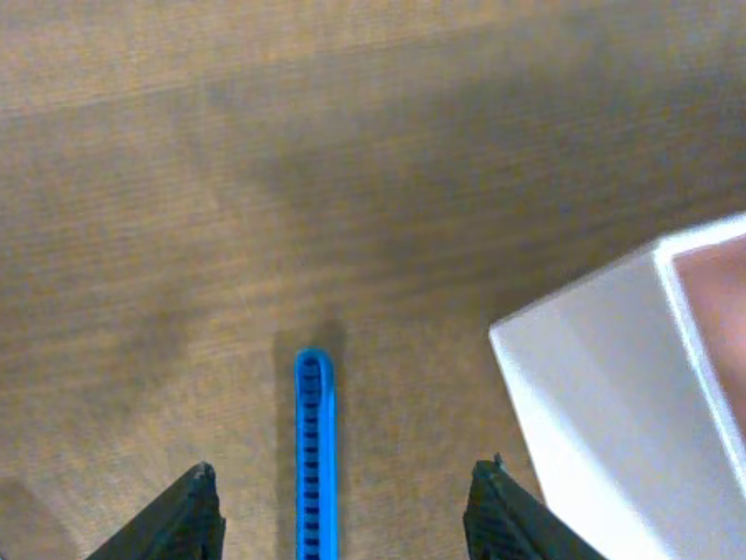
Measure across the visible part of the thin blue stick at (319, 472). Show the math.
Actual span: about 1.3 cm
Opposite edges: (296, 473), (338, 472)
Span in the image = sqrt((338 - 296)^2 + (473 - 472)^2) = 42 px
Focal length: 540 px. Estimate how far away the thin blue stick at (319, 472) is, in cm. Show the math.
Distance = focal length * actual span / span in the image = 540 * 1.3 / 42 = 16.7 cm
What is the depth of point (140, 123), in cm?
19.9
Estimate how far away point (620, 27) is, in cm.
21.7
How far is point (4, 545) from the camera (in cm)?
16.5
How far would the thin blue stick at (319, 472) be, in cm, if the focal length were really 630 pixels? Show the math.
Distance = focal length * actual span / span in the image = 630 * 1.3 / 42 = 19.5 cm
